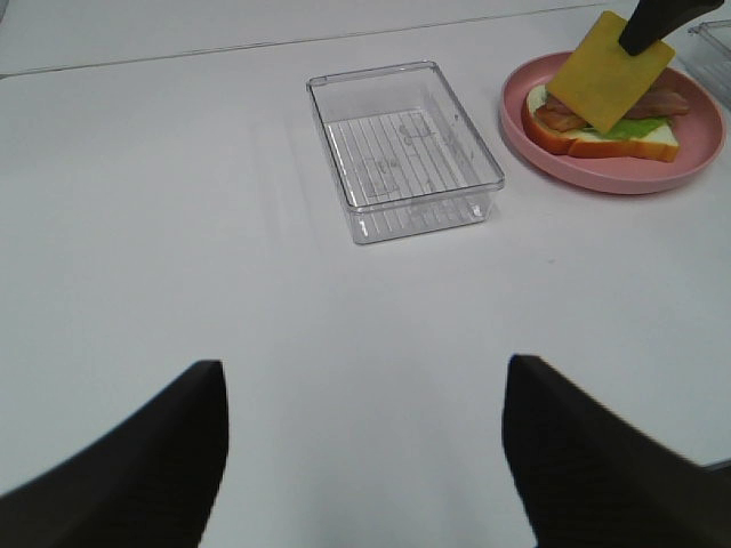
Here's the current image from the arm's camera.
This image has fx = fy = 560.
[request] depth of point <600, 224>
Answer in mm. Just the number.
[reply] 493
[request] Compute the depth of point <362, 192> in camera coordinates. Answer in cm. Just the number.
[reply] 52.0
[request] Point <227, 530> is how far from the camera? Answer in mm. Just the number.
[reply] 332
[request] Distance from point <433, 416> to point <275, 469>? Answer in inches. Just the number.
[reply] 4.2
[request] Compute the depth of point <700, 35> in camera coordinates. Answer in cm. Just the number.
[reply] 67.6
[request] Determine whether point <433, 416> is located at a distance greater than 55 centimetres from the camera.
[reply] No.
